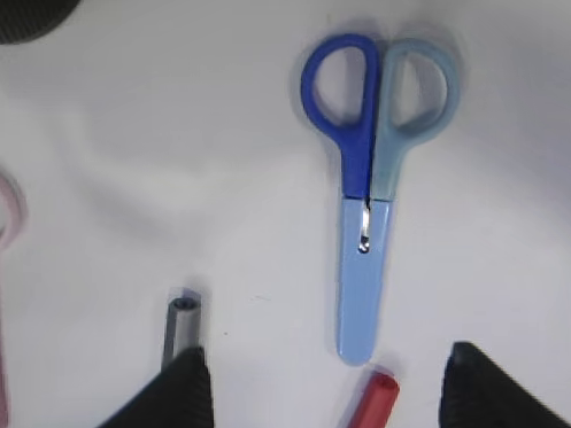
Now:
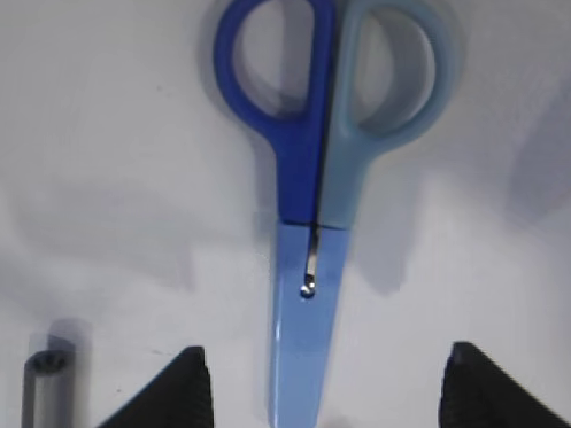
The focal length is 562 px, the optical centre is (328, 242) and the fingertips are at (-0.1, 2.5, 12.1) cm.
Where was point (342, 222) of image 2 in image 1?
[387, 196]
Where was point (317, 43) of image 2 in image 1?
[367, 75]
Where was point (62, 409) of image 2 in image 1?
[192, 335]
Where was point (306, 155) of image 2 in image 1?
[361, 150]
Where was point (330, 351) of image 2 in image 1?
[382, 295]
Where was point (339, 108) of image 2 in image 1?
[382, 118]
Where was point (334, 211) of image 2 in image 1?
[381, 189]
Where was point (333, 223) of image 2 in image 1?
[381, 197]
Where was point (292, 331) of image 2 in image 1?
[352, 279]
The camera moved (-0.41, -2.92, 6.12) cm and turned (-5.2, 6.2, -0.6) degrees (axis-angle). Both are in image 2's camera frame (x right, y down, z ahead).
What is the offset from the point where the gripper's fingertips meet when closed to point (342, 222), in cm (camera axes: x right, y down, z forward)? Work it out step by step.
Same point in image 1: (387, 196)
Lens distortion: small
Corrected for the turn = (387, 196) rotated by (5.2, -6.2, 0.6) degrees = (327, 145)
Parallax in y = 145 − 222 = -77 px
Pixels from centre = 145 − 242 = -97 px
Depth = (focal length × move down − pixels from centre × move ahead) ÷ parallax = (562 × (-2.92) − (-97) × 6.12) ÷ (-77) = (-1641.04 − (-593.64)) ÷ (-77) = -1047.4 ÷ (-77) = 13.6 cm
Right of the camera = (x − centre x) × depth ÷ focal length = (342 − 328) × 13.6 ÷ 562 = 0.3 cm
Down from the camera = (y − centre y) × depth ÷ focal length = (222 − 242) × 13.6 ÷ 562 = -0.5 cm
Offset = (right, down, depth) − fingertips = (0.3, -0.5, 13.6) − (-0.1, 2.5, 12.1) = (0.4, -3.0, 1.5) cm
If I closed now, would that point be between the fingertips? no
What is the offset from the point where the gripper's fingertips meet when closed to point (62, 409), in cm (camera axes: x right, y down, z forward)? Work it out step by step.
Same point in image 1: (192, 335)
Lens distortion: small
Corrected for the turn = (192, 335) rotated by (5.2, -6.2, 0.6) degrees = (127, 284)
Parallax in y = 284 − 409 = -125 px
Pixels from centre = 284 − 242 = 42 px
Depth = (focal length × move down − pixels from centre × move ahead) ÷ parallax = (562 × (-2.92) − 42 × 6.12) ÷ (-125) = (-1641.04 − 257.04) ÷ (-125) = -1898.08 ÷ (-125) = 15.2 cm
Right of the camera = (x − centre x) × depth ÷ focal length = (62 − 328) × 15.2 ÷ 562 = -7.2 cm
Down from the camera = (y − centre y) × depth ÷ focal length = (409 − 242) × 15.2 ÷ 562 = 4.5 cm
Offset = (right, down, depth) − fingertips = (-7.2, 4.5, 15.2) − (-0.1, 2.5, 12.1) = (-7.1, 2.0, 3.1) cm
If I closed now, would that point be between the fingertips? no
